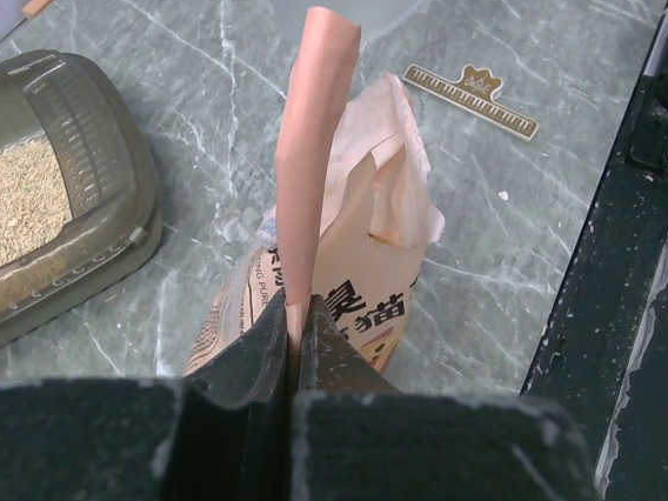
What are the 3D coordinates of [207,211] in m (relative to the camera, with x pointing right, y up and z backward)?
(-0.124, 0.038, -0.446)

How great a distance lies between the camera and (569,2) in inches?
21.10

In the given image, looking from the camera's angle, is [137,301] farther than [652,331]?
Yes

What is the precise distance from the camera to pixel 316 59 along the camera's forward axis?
93 mm

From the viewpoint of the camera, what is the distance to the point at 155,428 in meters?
0.033

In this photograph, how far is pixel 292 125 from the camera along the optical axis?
0.323 ft

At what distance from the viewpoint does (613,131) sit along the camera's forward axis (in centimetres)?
45.6

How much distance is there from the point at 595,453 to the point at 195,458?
379 millimetres

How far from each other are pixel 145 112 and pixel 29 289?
0.817 ft

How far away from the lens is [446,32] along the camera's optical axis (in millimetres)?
528

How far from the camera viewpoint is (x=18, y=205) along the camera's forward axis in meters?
0.447

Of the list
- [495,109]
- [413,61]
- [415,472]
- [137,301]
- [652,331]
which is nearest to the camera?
[415,472]

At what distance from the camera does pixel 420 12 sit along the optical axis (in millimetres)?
545

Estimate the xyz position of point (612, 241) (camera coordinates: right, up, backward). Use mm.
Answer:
(243, 8, -405)

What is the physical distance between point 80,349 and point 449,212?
353mm

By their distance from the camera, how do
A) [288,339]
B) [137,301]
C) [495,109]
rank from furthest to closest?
[495,109]
[137,301]
[288,339]

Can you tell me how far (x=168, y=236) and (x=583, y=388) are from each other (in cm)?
37.9

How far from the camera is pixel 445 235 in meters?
0.419

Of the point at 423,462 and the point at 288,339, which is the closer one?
the point at 423,462

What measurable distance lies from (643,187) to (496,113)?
15.0 centimetres

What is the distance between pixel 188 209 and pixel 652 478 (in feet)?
1.423

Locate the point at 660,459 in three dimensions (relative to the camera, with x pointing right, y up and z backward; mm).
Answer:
(231, -148, -330)

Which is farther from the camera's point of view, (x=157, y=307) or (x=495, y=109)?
(x=495, y=109)
